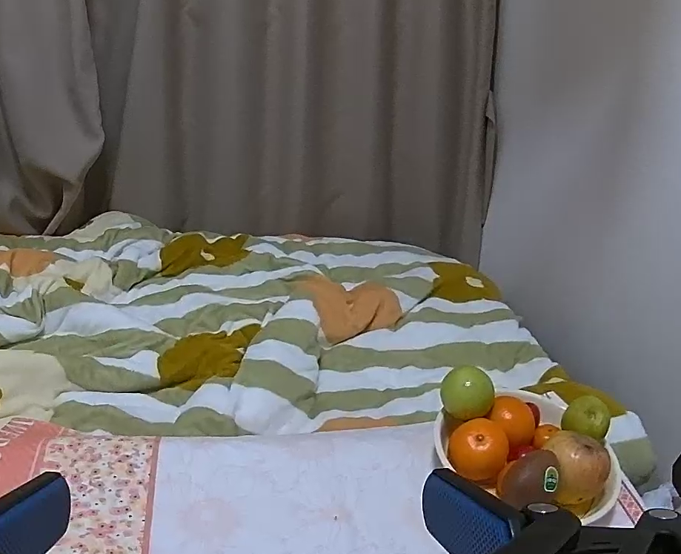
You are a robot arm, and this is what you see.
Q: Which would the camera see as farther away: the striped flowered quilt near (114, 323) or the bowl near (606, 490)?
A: The striped flowered quilt
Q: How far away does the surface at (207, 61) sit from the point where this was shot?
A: About 140.1 centimeters
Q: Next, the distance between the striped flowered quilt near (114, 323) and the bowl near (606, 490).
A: About 85.3 centimeters
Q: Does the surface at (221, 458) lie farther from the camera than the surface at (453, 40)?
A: No
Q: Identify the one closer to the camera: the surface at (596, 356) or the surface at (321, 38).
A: The surface at (596, 356)
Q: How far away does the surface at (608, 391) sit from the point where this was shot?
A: About 111.3 centimeters
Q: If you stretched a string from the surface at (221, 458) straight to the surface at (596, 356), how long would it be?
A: About 96.9 centimeters
